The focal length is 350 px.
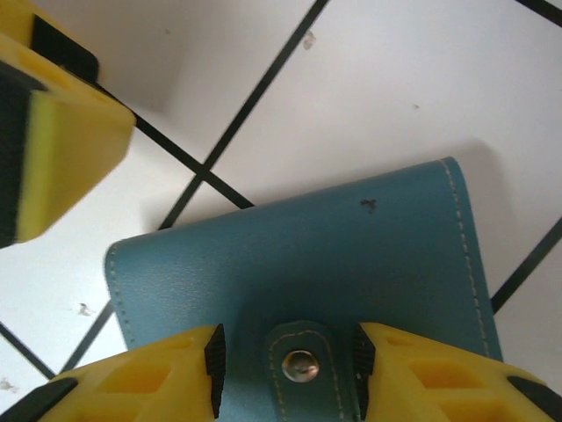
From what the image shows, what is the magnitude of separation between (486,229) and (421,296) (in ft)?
0.110

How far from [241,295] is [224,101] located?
2.57 inches

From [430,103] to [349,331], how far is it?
7.3 centimetres

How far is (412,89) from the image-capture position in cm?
10.7

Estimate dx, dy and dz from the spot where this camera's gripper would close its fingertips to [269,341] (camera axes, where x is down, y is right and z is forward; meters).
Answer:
(0.001, -0.005, 0.002)

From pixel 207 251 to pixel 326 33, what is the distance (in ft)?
0.258

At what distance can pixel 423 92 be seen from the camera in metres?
0.107

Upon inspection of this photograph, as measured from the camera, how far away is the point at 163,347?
0.076 metres

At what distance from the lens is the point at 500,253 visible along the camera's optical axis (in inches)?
4.09

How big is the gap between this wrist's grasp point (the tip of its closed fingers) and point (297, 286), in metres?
0.015

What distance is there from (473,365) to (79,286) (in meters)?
0.131

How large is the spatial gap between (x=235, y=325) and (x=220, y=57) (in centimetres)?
8.8

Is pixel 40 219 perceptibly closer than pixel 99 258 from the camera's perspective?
Yes

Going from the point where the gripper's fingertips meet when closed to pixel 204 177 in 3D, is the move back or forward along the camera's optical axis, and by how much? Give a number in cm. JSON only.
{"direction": "forward", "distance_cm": 2.7}

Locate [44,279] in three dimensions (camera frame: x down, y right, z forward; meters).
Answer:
(0.025, -0.092, 0.133)

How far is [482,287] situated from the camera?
0.088m

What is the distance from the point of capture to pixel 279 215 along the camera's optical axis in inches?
3.81

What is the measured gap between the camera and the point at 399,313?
9.2cm

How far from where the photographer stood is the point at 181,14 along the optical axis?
0.121 metres

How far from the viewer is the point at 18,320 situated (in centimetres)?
13.6

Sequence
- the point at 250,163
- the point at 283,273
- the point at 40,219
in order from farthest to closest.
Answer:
1. the point at 250,163
2. the point at 283,273
3. the point at 40,219

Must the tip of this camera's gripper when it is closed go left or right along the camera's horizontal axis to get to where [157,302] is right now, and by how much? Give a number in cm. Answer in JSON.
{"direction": "left", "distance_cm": 3.9}

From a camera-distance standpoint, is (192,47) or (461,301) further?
(192,47)

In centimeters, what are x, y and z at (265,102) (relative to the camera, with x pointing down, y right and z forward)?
(-3.7, -0.5, 11.6)

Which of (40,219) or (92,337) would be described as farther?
(92,337)

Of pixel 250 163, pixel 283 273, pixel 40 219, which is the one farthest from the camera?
pixel 250 163

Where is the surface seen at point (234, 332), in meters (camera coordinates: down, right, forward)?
(0.034, -0.013, 0.100)
